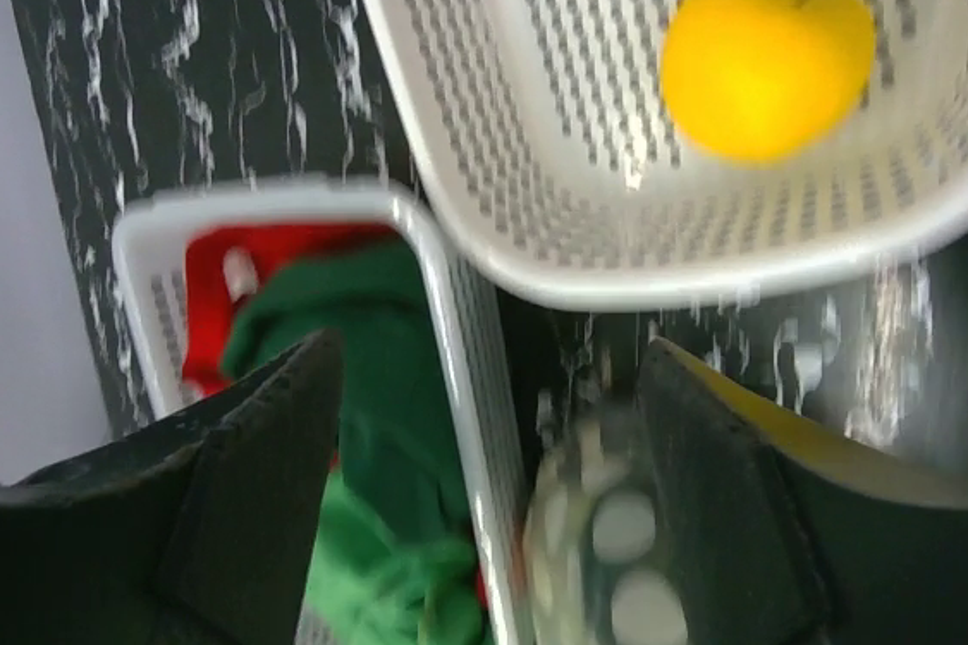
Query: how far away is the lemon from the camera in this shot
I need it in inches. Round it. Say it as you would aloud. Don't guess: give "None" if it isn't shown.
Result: Nine inches
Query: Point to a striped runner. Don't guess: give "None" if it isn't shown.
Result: None
